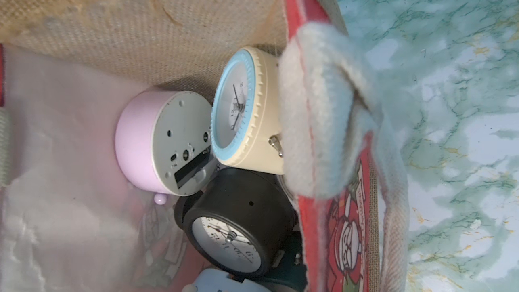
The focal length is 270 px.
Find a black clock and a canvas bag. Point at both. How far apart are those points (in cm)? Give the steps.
Black clock: at (235, 219), depth: about 21.4 cm
Canvas bag: at (143, 0), depth: about 11.1 cm
Gap in the image plane: about 10.5 cm
Depth gap = 21.4 - 11.1 = 10.3 cm
Distance = sqrt(gap in the image plane^2 + depth gap^2) = sqrt(10.5^2 + 10.3^2) = 14.7 cm
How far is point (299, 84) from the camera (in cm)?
7.0
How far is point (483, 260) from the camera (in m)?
0.262
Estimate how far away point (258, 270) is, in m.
0.232
